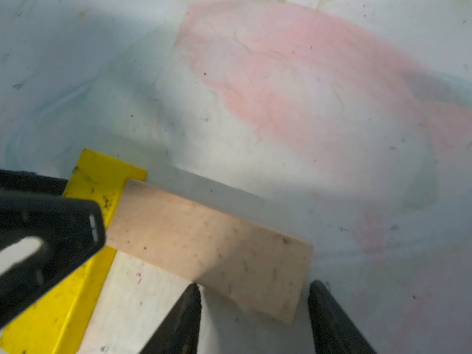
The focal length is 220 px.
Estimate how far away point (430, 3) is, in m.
0.120
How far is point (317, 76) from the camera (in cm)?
11.9
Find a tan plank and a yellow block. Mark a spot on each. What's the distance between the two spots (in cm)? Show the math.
Tan plank: at (251, 262), depth: about 8.9 cm
Yellow block: at (47, 330), depth: about 9.5 cm
Offset in the image plane: about 9.5 cm
Depth offset = 9.5 - 8.9 = 0.6 cm
Total distance = sqrt(offset in the image plane^2 + depth offset^2) = sqrt(9.5^2 + 0.6^2) = 9.5 cm
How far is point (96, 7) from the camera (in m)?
0.149
